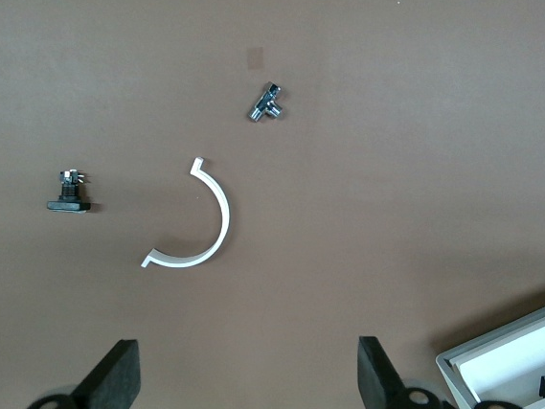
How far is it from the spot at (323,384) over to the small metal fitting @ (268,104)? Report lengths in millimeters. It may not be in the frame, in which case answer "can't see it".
That's roughly 478 mm.
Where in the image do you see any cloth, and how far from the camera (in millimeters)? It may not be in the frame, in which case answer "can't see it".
can't see it
